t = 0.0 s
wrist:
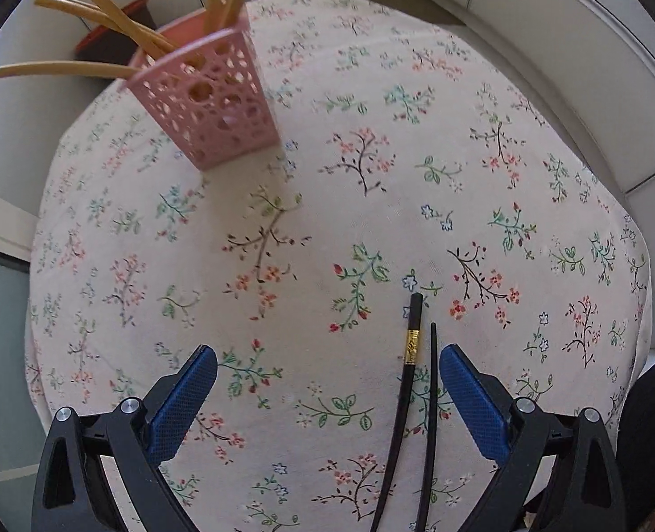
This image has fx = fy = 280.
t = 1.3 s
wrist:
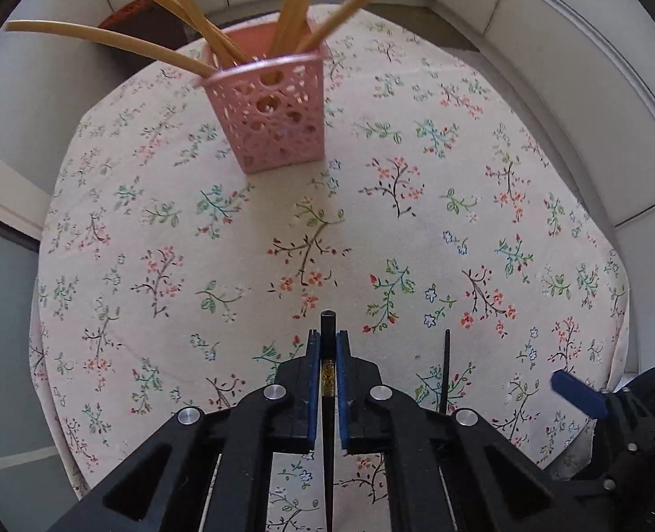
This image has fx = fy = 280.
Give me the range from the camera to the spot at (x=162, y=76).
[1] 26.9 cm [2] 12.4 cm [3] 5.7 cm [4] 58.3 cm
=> [1]
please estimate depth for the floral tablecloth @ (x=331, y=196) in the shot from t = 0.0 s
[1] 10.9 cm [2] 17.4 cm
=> [2]
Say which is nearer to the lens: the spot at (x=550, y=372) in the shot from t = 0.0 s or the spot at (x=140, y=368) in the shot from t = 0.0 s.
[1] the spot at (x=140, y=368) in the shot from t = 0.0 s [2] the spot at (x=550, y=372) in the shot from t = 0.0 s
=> [2]
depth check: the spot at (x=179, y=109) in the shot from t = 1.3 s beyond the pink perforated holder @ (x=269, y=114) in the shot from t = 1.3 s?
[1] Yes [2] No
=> [1]
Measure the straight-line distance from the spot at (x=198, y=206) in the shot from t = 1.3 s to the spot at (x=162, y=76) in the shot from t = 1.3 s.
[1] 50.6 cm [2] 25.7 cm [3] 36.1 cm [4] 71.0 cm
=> [2]
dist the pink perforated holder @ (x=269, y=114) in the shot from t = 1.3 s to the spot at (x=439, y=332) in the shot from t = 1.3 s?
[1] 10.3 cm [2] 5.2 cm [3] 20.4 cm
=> [3]
